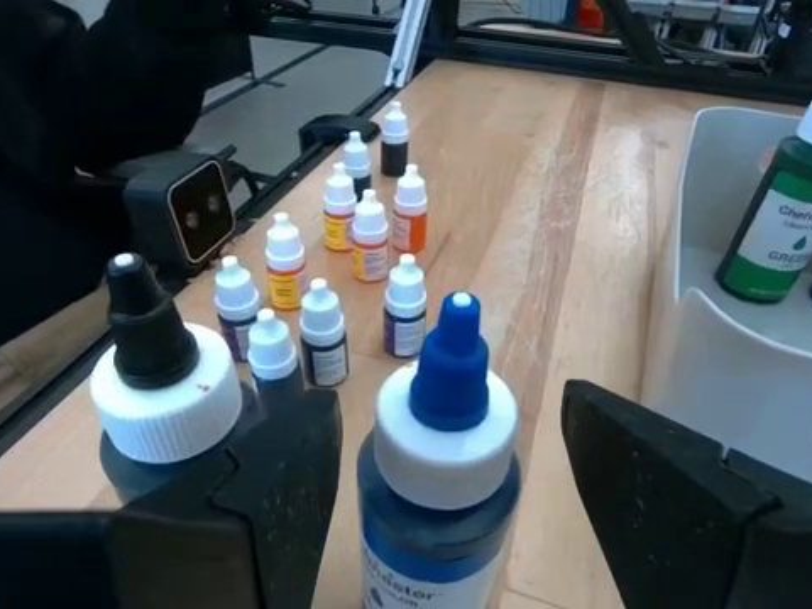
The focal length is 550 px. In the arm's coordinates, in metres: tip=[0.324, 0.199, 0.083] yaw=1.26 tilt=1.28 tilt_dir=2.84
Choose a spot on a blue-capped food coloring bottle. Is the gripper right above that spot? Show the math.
Blue-capped food coloring bottle: at (442, 425)
Where the gripper would land: (454, 400)
Error right in the image ≈ -0.003 m
Error up in the image ≈ -0.011 m
Image right, in the arm's axes = (cos(yaw), sin(yaw)) = (cos(1.26), sin(1.26)) = (0.306, 0.952)
Image up, in the arm's axes = (-sin(yaw), cos(yaw)) = (-0.952, 0.306)
Move = error right × image right + error up × image up = -0.003 × (0.306, 0.952) + (-0.011) × (-0.952, 0.306) = (0.010, -0.006) m
Target = tip + move = (0.324, 0.199) + (0.010, -0.006) = (0.334, 0.193) m
Length of the move = √(0.010² + (-0.006)²) = 0.012 m
Lined up (within 0.02 m)? 0.012 < 0.02, so yes
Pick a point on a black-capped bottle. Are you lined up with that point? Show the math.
Black-capped bottle: at (159, 376)
Where the gripper would land: (454, 400)
Error right in the image ≈ -0.056 m
Error up in the image ≈ -0.002 m
Image right, in the arm's axes = (cos(yaw), sin(yaw)) = (cos(1.26), sin(1.26)) = (0.306, 0.952)
Image up, in the arm's axes = (-sin(yaw), cos(yaw)) = (-0.952, 0.306)
Move = error right × image right + error up × image up = -0.056 × (0.306, 0.952) + (-0.002) × (-0.952, 0.306) = (-0.015, -0.054) m
Target = tip + move = (0.324, 0.199) + (-0.015, -0.054) = (0.309, 0.145) m
Length of the move = √((-0.015)² + (-0.054)²) = 0.056 m
Lined up (within 0.02 m)? 0.056 ≥ 0.02, so no
